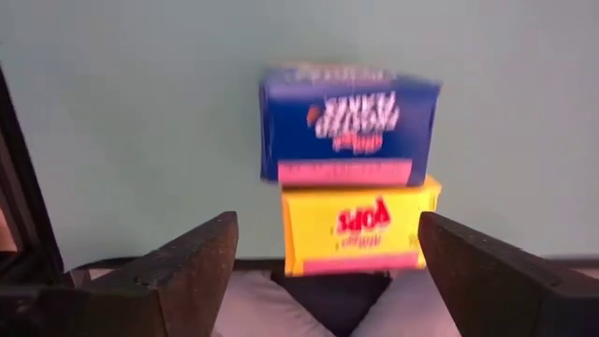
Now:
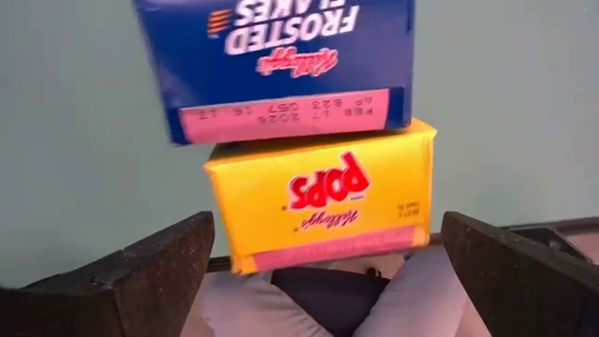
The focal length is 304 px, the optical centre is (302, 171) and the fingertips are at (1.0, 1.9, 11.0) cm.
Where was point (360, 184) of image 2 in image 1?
[385, 220]
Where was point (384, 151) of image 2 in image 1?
[404, 198]
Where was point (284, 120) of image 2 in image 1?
[342, 174]
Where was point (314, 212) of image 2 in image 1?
[351, 236]
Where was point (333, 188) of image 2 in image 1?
[367, 221]
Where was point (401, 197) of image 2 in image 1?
[412, 231]
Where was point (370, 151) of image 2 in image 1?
[394, 198]
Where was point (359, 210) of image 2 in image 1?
[382, 237]
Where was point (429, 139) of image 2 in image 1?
[435, 194]
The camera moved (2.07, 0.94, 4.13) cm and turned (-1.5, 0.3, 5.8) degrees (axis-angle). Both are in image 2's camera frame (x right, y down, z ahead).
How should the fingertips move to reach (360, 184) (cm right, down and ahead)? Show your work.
Match in image 1: (385, 220)
Lens distortion: small
With the camera's turn undone = (385, 220) rotated by (1.5, -0.3, -5.8) degrees = (387, 203)
Shift in x = 387 − 360 = 27 px
Pixels from centre = 387 − 302 = 85 px
Depth = (focal length × move right − pixels from centre × move ahead) ÷ shift = (304 × 2.07 − 85 × 4.13) ÷ 27 = (629.28 − 351.05) ÷ 27 = 278.23 ÷ 27 = 10.3 cm
Right of the camera = (x − centre x) × depth ÷ focal length = (360 − 302) × 10.3 ÷ 304 = 2.0 cm
Down from the camera = (y − centre y) × depth ÷ focal length = (184 − 171) × 10.3 ÷ 304 = 0.4 cm
From the fingertips = (right, down, depth) − fingertips = (2.0, 0.4, 10.3) − (1.0, 1.9, 11.0) = (1.0, -1.5, -0.7) cm
Would closing now pinch that exact spot? maybe
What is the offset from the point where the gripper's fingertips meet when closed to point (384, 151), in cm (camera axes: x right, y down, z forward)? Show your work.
Match in image 1: (404, 198)
Lens distortion: small
With the camera's turn undone = (404, 198) rotated by (1.5, -0.3, -5.8) degrees = (404, 180)
Shift in y = 180 − 151 = 29 px
Pixels from centre = 180 − 171 = 9 px
Depth = (focal length × move down − pixels from centre × move ahead) ÷ shift = (304 × 0.94 − 9 × 4.13) ÷ 29 = (285.76 − 37.17) ÷ 29 = 248.59 ÷ 29 = 8.6 cm
Right of the camera = (x − centre x) × depth ÷ focal length = (384 − 302) × 8.6 ÷ 304 = 2.3 cm
Down from the camera = (y − centre y) × depth ÷ focal length = (151 − 171) × 8.6 ÷ 304 = -0.6 cm
From the fingertips = (right, down, depth) − fingertips = (2.3, -0.6, 8.6) − (1.0, 1.9, 11.0) = (1.3, -2.5, -2.4) cm
Would closing now pinch that exact spot? no
